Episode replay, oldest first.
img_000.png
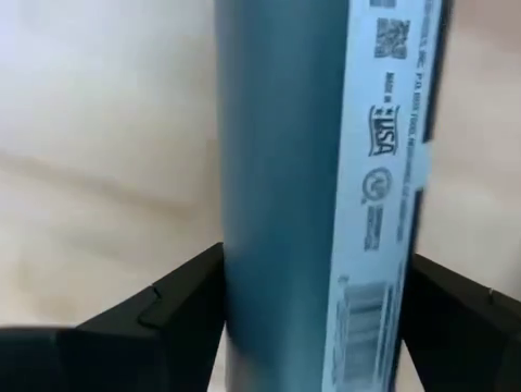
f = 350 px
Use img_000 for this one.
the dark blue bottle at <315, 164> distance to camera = 2 in
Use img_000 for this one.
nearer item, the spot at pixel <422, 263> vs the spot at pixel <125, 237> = the spot at pixel <422, 263>
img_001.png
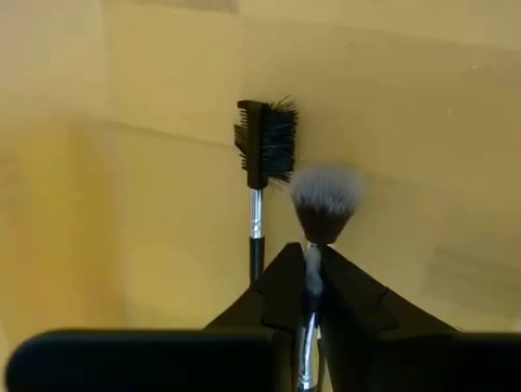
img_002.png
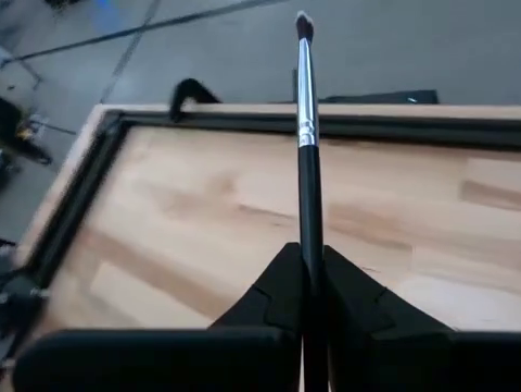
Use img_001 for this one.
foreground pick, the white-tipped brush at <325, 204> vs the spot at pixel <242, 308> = the spot at pixel <242, 308>
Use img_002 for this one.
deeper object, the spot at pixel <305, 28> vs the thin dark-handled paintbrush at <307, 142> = the spot at pixel <305, 28>
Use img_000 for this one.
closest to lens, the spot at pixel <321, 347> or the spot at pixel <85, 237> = the spot at pixel <321, 347>
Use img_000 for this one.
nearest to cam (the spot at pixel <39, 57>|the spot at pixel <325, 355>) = the spot at pixel <325, 355>
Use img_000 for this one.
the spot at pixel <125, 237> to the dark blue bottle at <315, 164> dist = 3 in
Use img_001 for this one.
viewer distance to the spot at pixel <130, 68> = 5 in
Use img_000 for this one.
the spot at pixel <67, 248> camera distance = 4 in
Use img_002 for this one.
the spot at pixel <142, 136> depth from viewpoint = 24 in
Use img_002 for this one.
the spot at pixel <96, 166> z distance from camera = 25 in
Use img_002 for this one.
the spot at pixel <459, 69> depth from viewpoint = 50 in
